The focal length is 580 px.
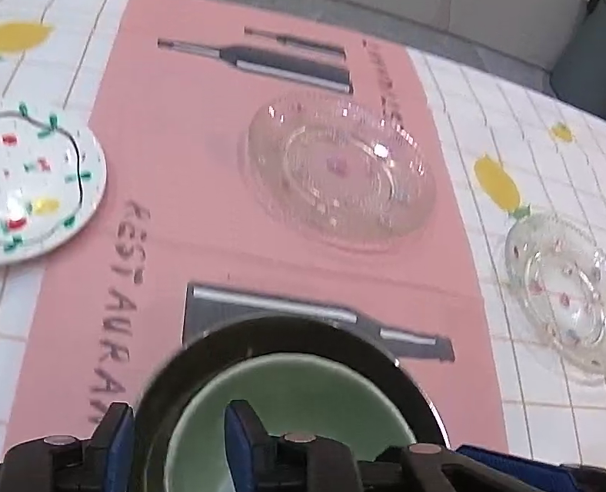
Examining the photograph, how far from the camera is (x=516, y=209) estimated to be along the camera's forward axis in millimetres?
497

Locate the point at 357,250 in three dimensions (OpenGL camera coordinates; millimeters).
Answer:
(38, -3, -397)

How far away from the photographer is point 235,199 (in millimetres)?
388

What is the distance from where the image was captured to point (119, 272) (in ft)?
1.06

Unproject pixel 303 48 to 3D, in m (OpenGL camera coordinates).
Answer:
(0.006, 0.191, -0.535)

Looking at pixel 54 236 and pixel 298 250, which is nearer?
pixel 54 236

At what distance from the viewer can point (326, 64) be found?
53.0 cm

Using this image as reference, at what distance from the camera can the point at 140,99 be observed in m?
0.42

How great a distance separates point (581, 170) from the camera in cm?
59.0

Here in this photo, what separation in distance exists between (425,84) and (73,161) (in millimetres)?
370

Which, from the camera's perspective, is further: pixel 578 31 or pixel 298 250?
pixel 578 31

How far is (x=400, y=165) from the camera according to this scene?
471 millimetres

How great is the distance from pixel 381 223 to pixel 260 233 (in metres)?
0.10

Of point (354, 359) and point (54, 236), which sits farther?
point (54, 236)

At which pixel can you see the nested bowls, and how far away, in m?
(294,396), 0.206 m

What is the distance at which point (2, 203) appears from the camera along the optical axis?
12.53 inches

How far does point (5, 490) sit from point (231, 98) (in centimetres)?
41.3

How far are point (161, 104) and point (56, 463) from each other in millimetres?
372
